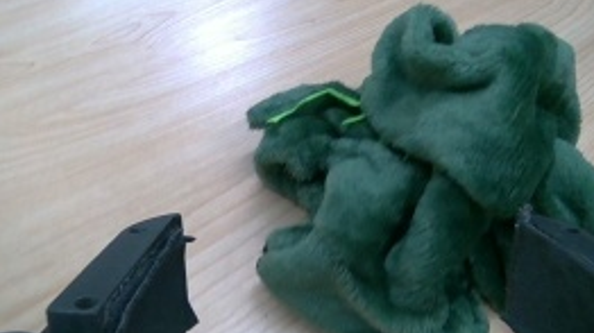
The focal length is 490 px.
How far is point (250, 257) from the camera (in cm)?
22.8
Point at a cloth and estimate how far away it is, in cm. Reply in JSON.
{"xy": [411, 159], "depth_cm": 17.9}
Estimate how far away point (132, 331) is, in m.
0.076
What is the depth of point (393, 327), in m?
0.181
